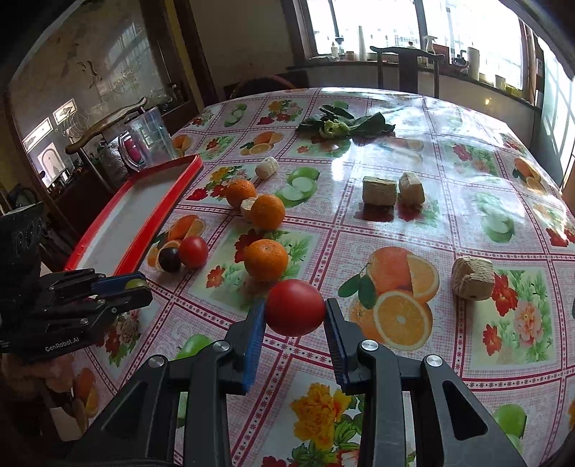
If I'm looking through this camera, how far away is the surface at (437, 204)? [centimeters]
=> 21.1 centimeters.
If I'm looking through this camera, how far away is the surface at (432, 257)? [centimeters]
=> 17.1 centimeters.
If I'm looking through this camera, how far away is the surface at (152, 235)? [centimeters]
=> 25.4 centimeters.
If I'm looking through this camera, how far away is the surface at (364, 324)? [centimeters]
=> 14.7 centimeters.
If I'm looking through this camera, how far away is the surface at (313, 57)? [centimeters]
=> 115.7 centimeters.
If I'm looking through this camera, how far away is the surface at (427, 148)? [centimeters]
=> 27.7 centimeters.
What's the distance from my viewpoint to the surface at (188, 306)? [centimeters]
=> 18.3 centimeters.
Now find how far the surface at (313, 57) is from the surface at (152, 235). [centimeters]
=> 166.8 centimeters.
